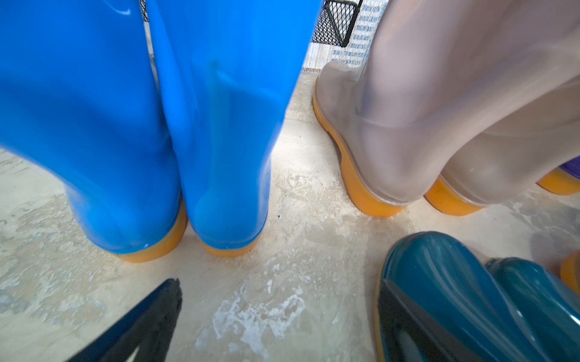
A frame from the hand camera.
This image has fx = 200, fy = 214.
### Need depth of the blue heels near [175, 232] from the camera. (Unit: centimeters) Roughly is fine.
16 centimeters

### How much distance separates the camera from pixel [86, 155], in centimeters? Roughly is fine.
8 centimeters

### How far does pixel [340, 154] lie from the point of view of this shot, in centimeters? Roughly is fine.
26 centimeters

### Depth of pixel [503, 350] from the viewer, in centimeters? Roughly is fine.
10 centimeters

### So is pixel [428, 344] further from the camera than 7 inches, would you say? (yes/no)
No

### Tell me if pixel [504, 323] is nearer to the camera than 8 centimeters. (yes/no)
No

